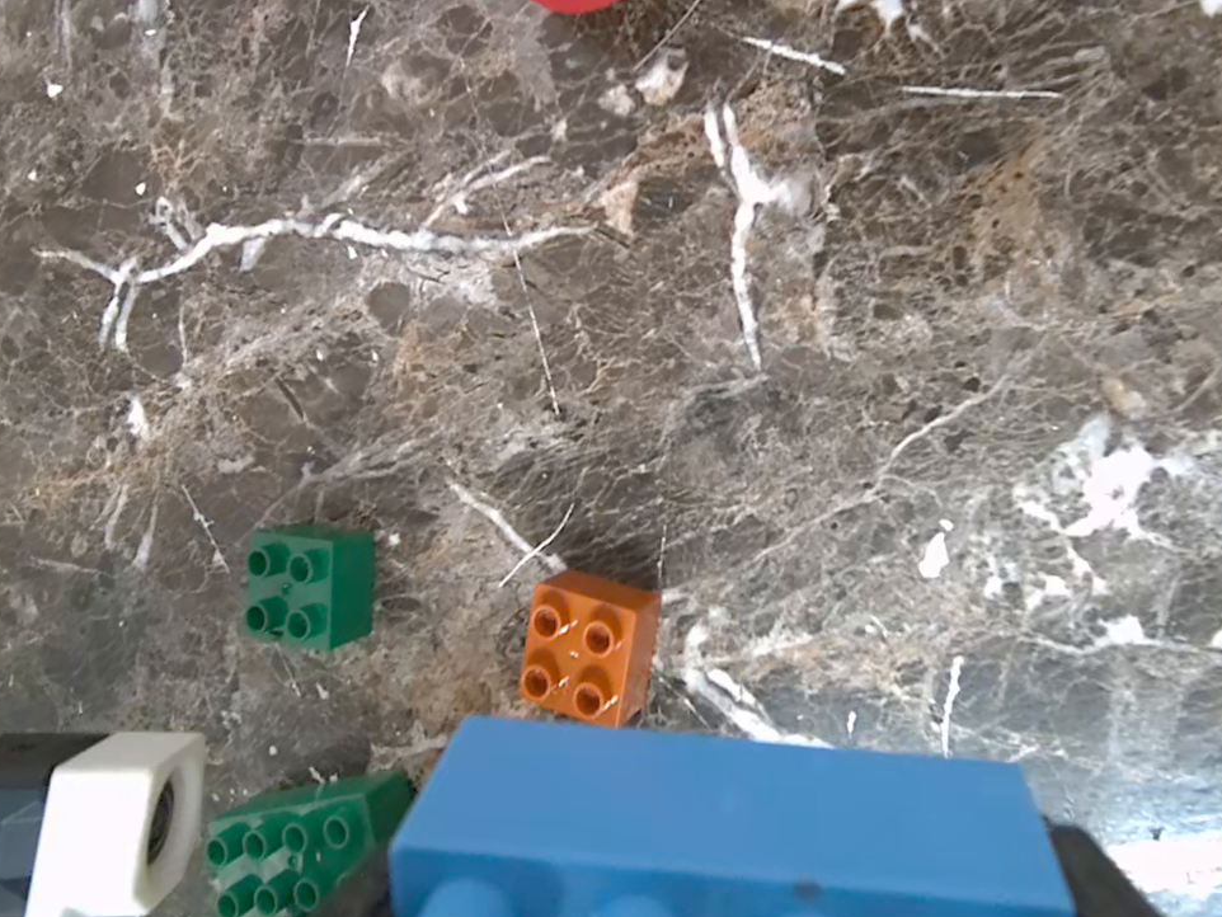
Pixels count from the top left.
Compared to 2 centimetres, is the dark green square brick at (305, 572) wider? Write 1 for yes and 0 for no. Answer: 1
